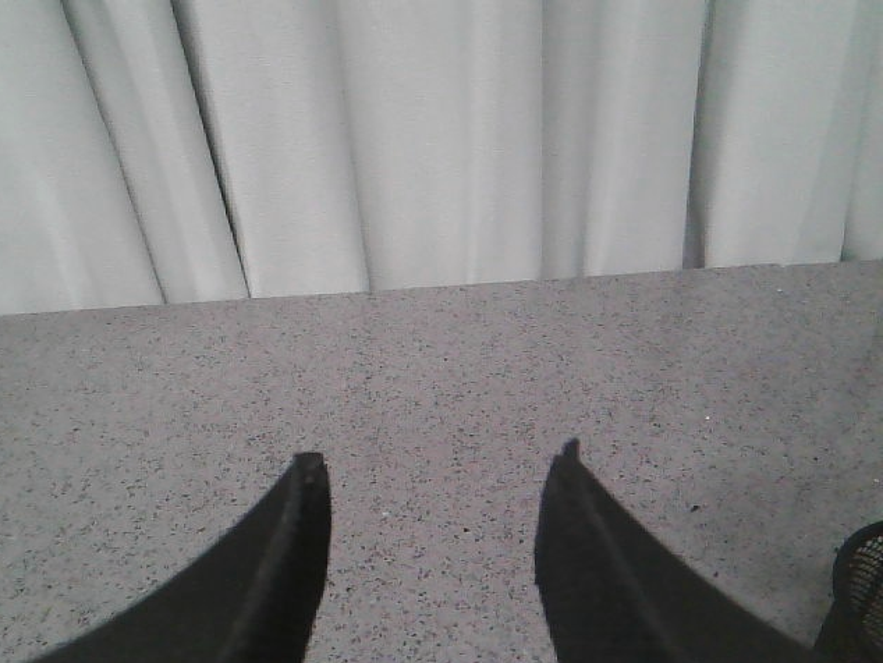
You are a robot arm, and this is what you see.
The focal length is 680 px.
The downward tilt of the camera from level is 34 deg.
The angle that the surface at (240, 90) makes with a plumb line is 1 deg.
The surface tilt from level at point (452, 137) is 90 deg.
